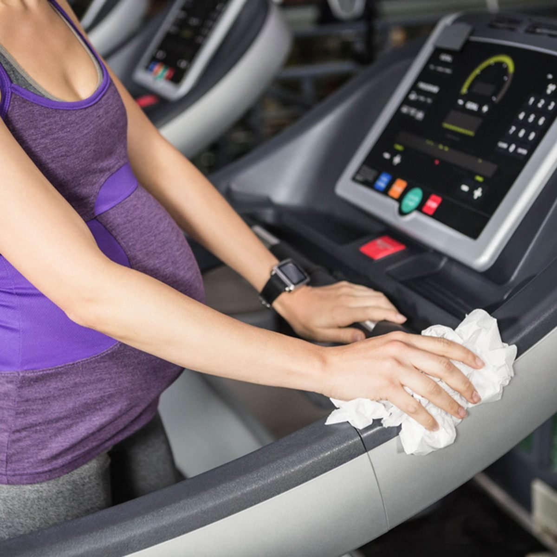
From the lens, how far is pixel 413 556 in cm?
169

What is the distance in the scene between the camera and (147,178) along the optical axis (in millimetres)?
1191

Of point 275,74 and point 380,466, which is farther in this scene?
point 275,74

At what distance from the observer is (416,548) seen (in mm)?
1711

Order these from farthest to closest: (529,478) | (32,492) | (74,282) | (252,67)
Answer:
(252,67) → (529,478) → (32,492) → (74,282)

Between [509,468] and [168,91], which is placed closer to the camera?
[509,468]

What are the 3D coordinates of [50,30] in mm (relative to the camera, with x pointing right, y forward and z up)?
(-279, 917, 304)

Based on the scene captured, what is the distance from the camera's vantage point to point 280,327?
4.44 ft

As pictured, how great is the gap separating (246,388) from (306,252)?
0.62 meters

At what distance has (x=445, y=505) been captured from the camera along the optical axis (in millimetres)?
1832

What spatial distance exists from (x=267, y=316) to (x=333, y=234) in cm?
36

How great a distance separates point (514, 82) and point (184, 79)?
47.6 inches

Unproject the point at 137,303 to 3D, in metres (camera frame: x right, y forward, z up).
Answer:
(-0.15, 0.77, -0.03)

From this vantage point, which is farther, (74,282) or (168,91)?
(168,91)

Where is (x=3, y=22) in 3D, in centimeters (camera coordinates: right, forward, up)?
(-31, 84, 29)

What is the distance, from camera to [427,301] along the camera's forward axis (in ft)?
3.59

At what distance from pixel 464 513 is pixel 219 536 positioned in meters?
1.14

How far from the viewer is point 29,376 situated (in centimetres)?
85

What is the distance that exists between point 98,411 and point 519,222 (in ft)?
2.11

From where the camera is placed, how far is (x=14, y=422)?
863 mm

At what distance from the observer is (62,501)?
0.92m

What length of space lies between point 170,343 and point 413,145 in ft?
2.25

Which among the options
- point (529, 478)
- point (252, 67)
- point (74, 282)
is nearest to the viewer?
point (74, 282)
